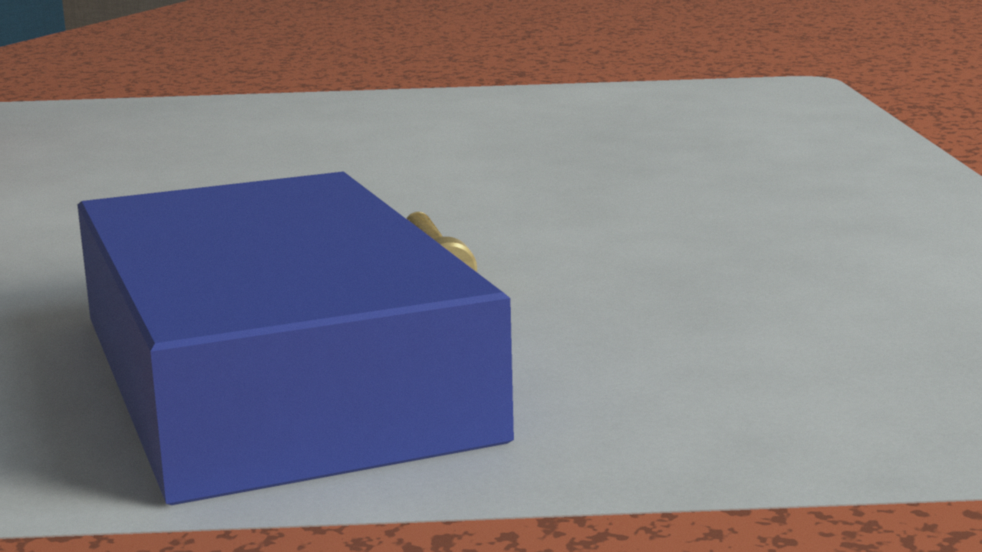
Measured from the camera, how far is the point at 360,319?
0.691ft

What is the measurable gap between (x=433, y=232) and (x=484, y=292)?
0.091m

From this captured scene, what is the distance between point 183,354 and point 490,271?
0.383ft

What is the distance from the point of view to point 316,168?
0.406 metres

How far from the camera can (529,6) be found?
28.60 inches

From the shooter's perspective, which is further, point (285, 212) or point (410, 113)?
point (410, 113)

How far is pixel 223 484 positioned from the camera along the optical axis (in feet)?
0.689

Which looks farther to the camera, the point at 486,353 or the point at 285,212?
the point at 285,212

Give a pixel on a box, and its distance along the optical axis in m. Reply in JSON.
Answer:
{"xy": [291, 333], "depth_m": 0.207}

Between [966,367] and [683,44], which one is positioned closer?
[966,367]

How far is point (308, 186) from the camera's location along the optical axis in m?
0.284

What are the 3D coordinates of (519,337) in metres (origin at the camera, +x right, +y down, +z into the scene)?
(0.005, 0.011, 0.271)

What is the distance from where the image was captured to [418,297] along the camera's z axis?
217mm

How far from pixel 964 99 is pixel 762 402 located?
0.270 meters

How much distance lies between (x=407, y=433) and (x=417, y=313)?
18 millimetres

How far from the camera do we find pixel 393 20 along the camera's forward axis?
692 millimetres

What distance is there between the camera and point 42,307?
29.6cm

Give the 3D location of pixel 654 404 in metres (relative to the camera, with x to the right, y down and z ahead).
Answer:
(0.026, 0.021, 0.239)
